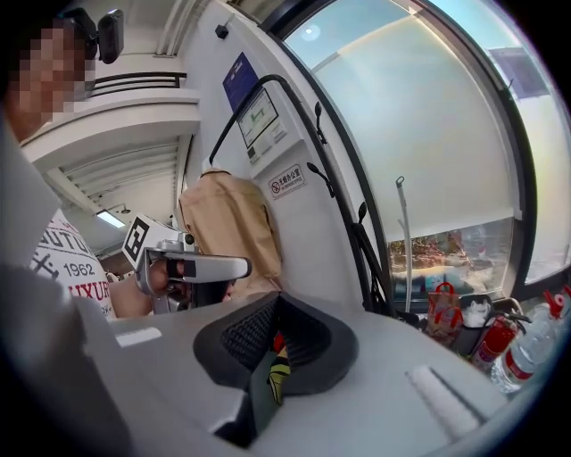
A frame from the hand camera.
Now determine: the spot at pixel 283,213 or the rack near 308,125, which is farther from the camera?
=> Between the rack near 308,125 and the spot at pixel 283,213, the one that lies farther from the camera is the spot at pixel 283,213.
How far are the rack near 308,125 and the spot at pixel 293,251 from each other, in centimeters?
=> The vector from the rack near 308,125 to the spot at pixel 293,251 has a length of 68.6 centimeters.
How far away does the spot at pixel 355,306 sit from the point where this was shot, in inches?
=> Seen from the camera, the spot at pixel 355,306 lies at a depth of 25.2 inches.
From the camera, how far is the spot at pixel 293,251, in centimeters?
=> The distance from the camera to the spot at pixel 293,251 is 84.4 centimeters.
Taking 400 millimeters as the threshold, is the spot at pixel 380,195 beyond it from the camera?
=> yes
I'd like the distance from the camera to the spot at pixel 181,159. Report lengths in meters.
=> Measured from the camera, the spot at pixel 181,159 is 1.717 meters away.
